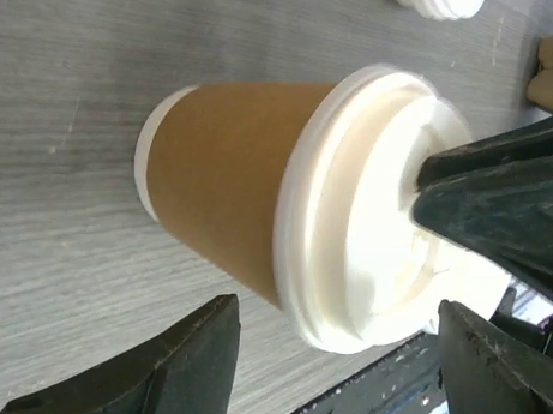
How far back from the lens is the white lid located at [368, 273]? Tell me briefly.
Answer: It's about 14.7 cm away.
